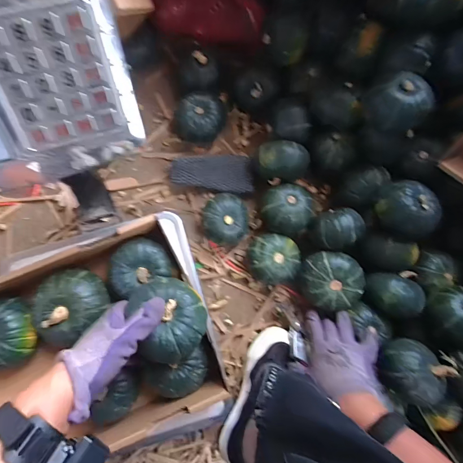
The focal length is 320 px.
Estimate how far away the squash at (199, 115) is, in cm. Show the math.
Edge pixels: (173, 118), (226, 118)
True size: about 10.0 cm
Size in pixels = 226 - 173 = 53 px
Distance from the camera = focal length * true size / size in pixels = 320 * 10.0 / 53 = 60.4 cm
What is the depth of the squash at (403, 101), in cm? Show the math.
Edge pixels: (362, 101), (435, 101)
True size: about 11.1 cm
Size in pixels = 435 - 362 = 73 px
Distance from the camera = focal length * true size / size in pixels = 320 * 11.1 / 73 = 48.7 cm
